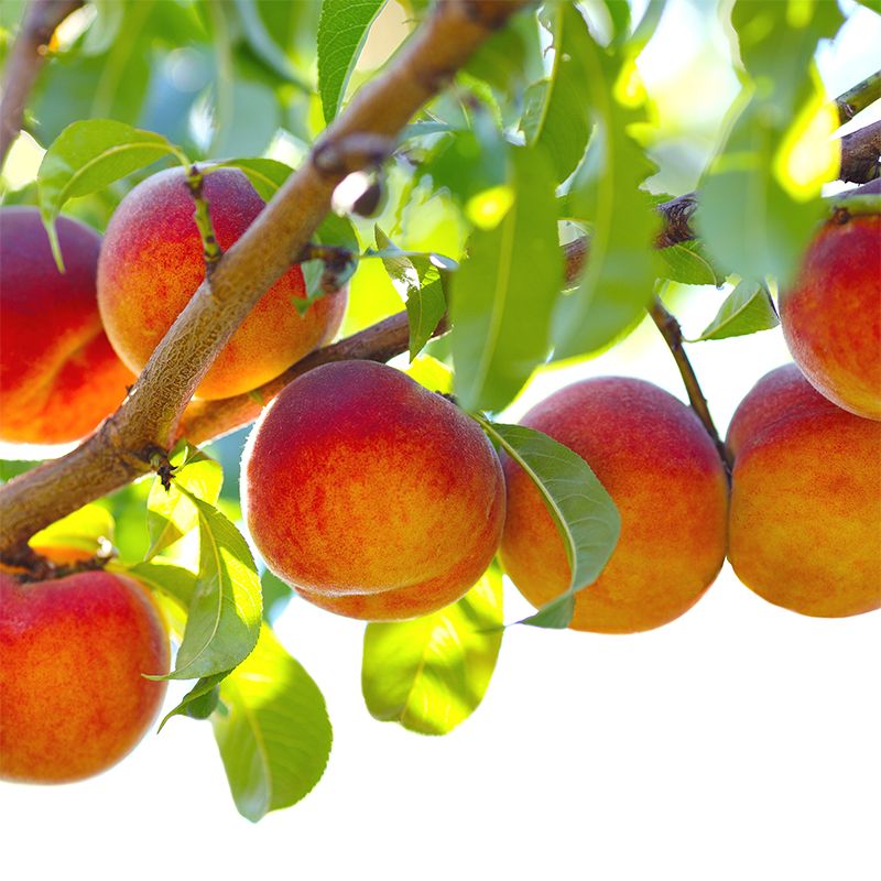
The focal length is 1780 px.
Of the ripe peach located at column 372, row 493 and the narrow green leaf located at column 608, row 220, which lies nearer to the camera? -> narrow green leaf
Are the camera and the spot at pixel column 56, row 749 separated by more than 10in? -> yep
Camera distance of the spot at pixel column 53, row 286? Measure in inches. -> 22.8
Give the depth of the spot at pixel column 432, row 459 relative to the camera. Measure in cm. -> 50.0
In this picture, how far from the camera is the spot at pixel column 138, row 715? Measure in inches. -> 22.3
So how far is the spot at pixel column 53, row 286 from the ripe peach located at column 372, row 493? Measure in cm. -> 14.9
